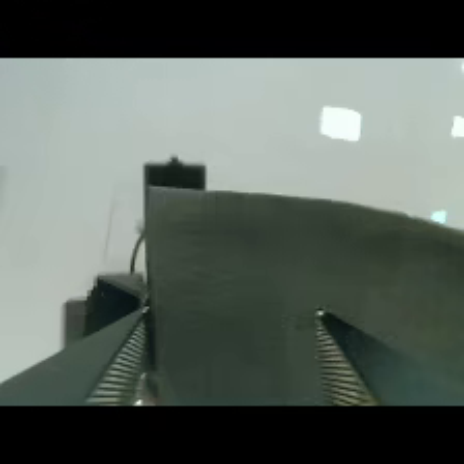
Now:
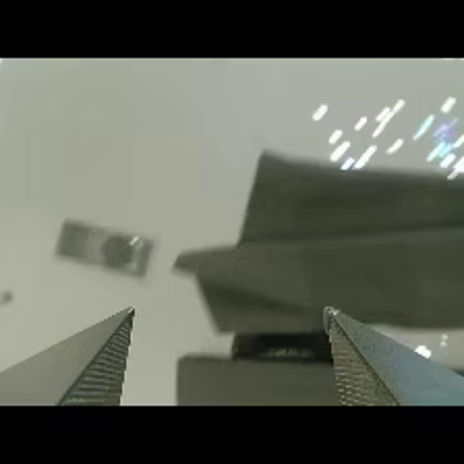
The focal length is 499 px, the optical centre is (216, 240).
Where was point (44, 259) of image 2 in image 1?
out of view
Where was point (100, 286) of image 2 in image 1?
out of view
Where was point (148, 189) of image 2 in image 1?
out of view
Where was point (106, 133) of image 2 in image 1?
out of view
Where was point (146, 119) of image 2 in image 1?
out of view
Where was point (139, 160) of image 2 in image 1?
out of view
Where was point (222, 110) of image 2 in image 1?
out of view
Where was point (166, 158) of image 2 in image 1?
out of view
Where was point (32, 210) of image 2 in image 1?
out of view
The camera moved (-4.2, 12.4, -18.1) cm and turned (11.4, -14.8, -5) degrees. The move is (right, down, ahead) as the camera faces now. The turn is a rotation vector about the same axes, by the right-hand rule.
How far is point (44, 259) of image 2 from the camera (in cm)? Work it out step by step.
Match in image 1: out of view, so can't triangulate
Depth by eye ≈ 38.6 cm
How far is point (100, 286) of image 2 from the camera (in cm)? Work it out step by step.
Match in image 1: out of view, so can't triangulate
Depth by eye ≈ 37.3 cm
